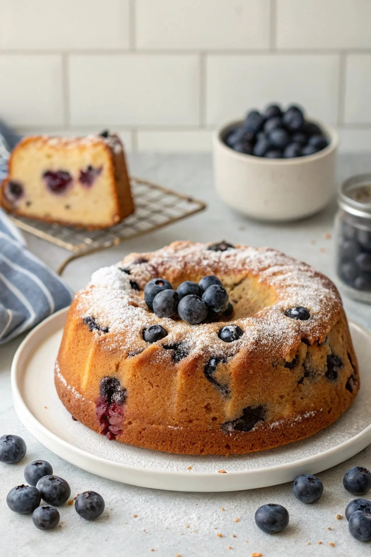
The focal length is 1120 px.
The estimated width of the fresh blueberry located at (53, 489) is 1.9 centimeters.
To grasp the bowl of blueberries located at (275, 164), the gripper must open about 11.6 centimeters.
Tip to tip, the blueberry pound cake located at (208, 351) measures about 20.0 centimeters.
